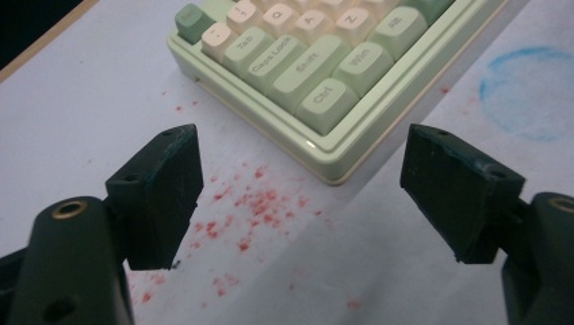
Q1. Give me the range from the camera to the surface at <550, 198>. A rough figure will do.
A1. 7cm, roughly.

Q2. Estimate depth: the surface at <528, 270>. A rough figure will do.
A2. Roughly 7cm from the viewpoint.

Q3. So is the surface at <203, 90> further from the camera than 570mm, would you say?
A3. no

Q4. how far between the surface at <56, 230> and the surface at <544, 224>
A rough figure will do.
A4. That's roughly 11cm.

